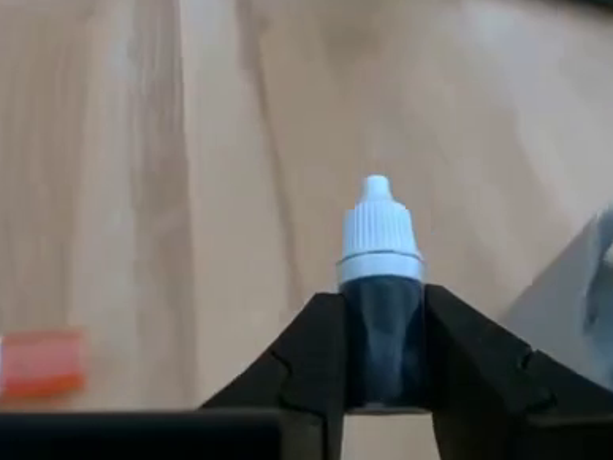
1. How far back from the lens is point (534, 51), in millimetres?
approx. 438 mm
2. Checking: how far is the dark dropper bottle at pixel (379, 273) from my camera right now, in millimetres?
approx. 94 mm
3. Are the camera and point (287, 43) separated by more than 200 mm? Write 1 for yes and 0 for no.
1
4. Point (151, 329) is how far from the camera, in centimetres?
approx. 19.7 cm
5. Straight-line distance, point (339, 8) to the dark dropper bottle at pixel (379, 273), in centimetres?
approx. 32.4 cm
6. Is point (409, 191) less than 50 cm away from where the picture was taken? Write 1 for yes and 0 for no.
1
